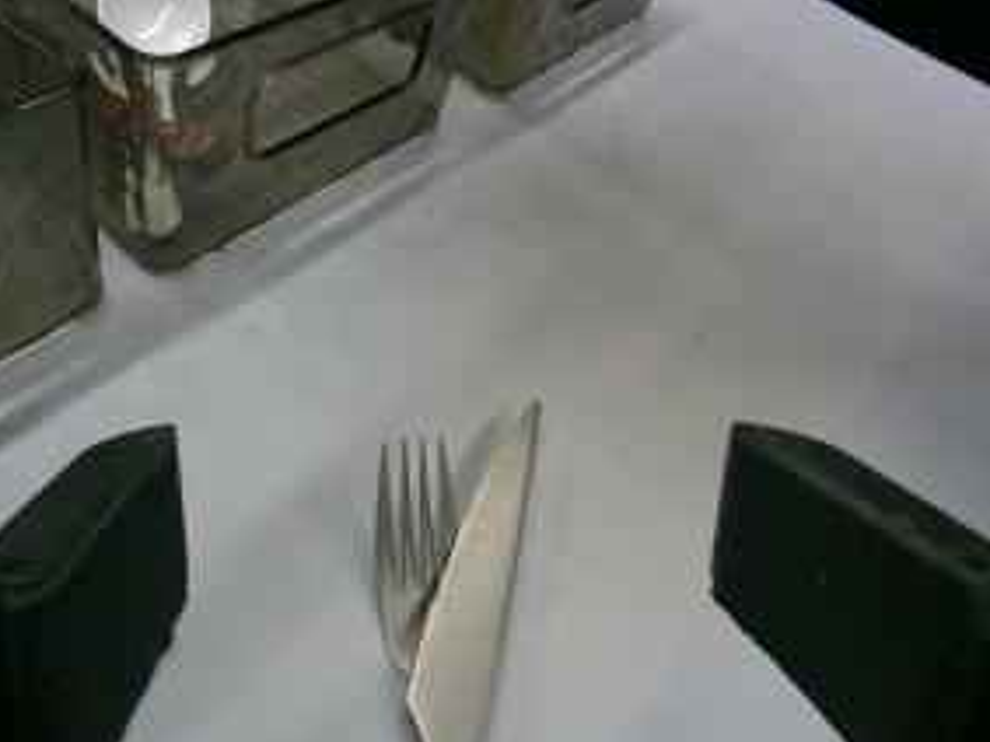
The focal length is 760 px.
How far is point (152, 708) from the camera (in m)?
0.173
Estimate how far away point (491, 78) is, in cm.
33.5
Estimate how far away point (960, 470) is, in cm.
27.2
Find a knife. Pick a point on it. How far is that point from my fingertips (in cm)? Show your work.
Where the fingertips would meet: at (460, 461), depth ≈ 11.2 cm
Knife: at (456, 670), depth ≈ 18.9 cm
Ahead = object depth − fingertip depth = 18.9 − 11.2 = 7.7 cm
Right of the fingertips ≈ 0.7 cm
Down from the fingertips ≈ 5.7 cm
Total distance = √(ahead² + right² + down²) = √(7.7² + 0.7² + 5.7²) = 9.6 cm
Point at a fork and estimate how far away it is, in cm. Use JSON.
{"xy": [411, 547], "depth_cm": 20.9}
